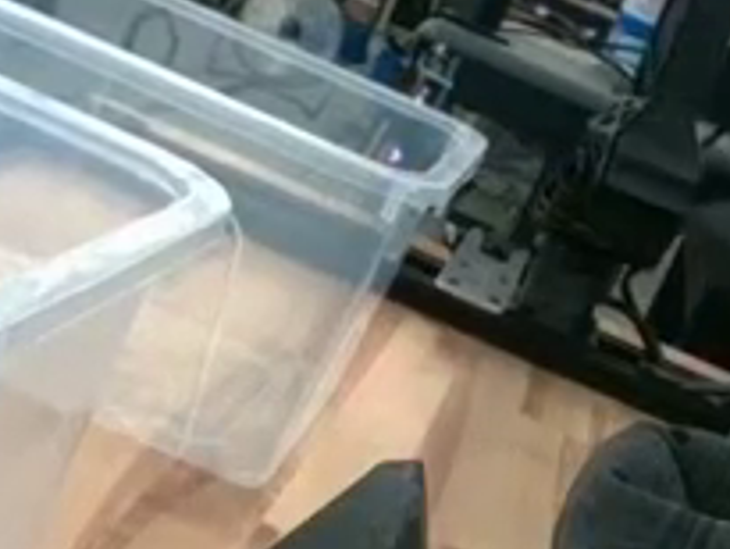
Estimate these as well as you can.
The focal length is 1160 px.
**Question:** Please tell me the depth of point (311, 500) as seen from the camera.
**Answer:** 48.8 cm.

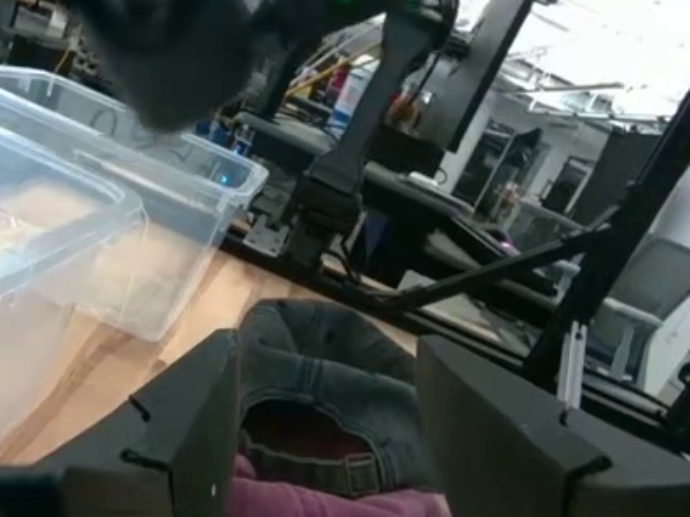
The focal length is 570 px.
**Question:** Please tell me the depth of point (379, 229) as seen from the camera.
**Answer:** 110.1 cm.

